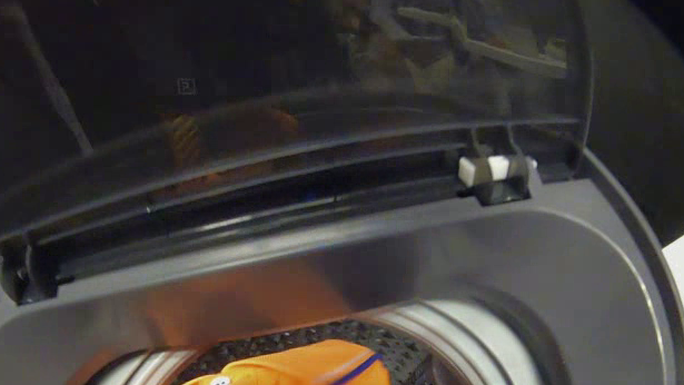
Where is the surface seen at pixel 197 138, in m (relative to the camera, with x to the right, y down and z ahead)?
(-0.052, -0.025, 0.128)

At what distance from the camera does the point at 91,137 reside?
11.3cm

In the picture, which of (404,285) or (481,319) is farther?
(481,319)

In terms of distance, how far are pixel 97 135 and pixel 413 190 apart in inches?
5.08

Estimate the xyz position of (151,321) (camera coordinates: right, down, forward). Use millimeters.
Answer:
(-82, 63, 133)

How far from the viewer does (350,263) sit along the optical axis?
142mm

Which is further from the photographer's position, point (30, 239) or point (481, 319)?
point (481, 319)

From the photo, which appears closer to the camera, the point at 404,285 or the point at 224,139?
the point at 224,139

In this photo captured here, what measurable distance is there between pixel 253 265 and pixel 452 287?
100 mm

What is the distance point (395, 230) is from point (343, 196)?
2.9cm

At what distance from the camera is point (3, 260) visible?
0.106 m

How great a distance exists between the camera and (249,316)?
0.487 feet

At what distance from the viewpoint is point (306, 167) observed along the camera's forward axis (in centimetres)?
14.5

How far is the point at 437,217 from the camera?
5.63 inches

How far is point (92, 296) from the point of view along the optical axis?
11.5 centimetres

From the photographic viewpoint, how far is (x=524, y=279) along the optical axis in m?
0.168

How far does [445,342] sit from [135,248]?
0.178 m
